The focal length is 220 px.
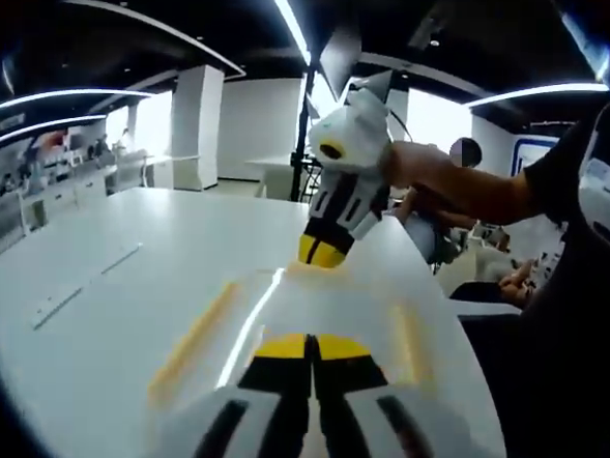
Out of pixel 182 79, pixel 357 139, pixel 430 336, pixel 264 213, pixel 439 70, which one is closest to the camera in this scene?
pixel 357 139

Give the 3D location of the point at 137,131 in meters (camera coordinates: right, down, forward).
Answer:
(-4.368, -2.563, 3.967)

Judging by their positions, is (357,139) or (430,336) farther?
(430,336)

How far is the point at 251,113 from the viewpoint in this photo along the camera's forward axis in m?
4.35

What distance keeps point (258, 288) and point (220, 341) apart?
0.10 metres

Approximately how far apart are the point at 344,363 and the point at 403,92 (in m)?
5.13

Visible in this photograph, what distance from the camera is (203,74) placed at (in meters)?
3.21

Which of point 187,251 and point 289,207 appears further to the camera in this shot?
point 289,207

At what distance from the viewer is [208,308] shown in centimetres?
24.1

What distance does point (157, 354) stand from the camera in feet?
0.52

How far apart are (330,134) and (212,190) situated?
171.71 inches

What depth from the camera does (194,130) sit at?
3626 mm

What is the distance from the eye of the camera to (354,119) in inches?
6.92

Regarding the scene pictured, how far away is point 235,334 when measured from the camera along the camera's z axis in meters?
0.21

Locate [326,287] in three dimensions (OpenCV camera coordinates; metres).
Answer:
(0.032, 0.085, 0.309)

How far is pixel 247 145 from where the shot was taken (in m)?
4.59

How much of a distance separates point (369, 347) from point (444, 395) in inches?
4.16

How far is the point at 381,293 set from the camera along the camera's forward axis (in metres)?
0.30

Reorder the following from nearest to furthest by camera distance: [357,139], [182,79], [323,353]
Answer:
[323,353], [357,139], [182,79]

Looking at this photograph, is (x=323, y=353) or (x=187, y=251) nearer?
(x=323, y=353)

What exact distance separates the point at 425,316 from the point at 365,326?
0.313 ft

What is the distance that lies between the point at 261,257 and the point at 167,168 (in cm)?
304.7

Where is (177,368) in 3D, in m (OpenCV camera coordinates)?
(-0.124, 0.134, 0.151)
